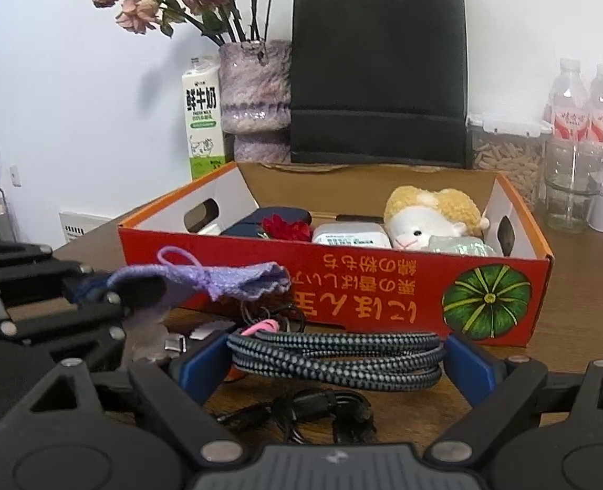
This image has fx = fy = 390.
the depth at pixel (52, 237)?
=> ~1307 millimeters
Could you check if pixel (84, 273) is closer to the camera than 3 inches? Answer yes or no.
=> no
